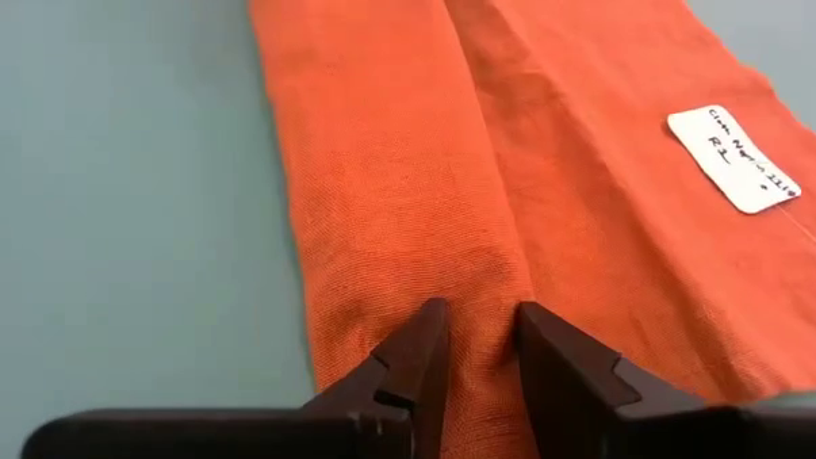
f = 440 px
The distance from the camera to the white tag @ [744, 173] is 6.3 in.
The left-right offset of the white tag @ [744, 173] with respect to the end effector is 4.1 in to the right.
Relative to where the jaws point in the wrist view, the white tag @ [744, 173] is 1.0 in up.
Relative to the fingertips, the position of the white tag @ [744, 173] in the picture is higher.
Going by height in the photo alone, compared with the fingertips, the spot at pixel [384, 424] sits lower.
